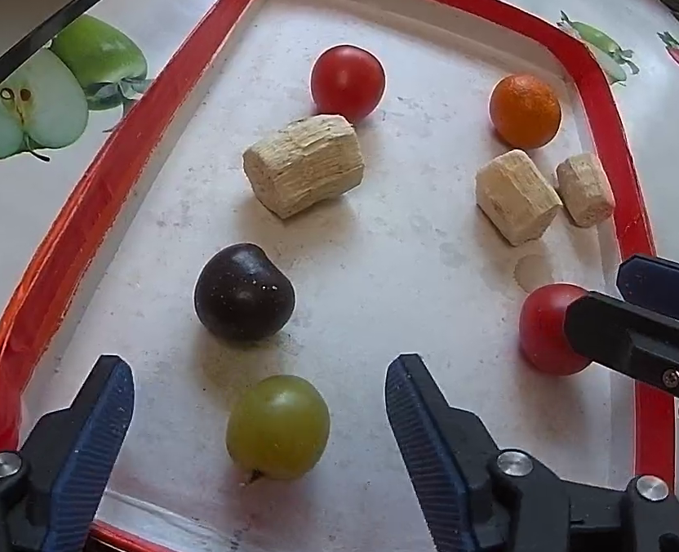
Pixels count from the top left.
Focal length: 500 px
> The spot at <352, 338> is how far from the camera, in m?
0.161 m.
> Say the depth of the spot at <381, 247>. (in m)
0.182 m.
> How far away from the viewer does the spot at <607, 113> sit, in m?
0.240 m.
> What's the depth of the spot at <32, 264> in this frame, in m?
0.112 m.
> For this image, determine the depth of the spot at <43, 13>. (in m)
1.312 m.
> If you stretched a string from the spot at <352, 338> straight to the spot at <43, 13>, how long would it be, in m?
1.762 m.
> Report the depth value at the spot at <65, 45>. (in m)
0.179 m.
> Is the spot at <420, 300> more than 0.34 m from where the picture was taken? True or false?
False.
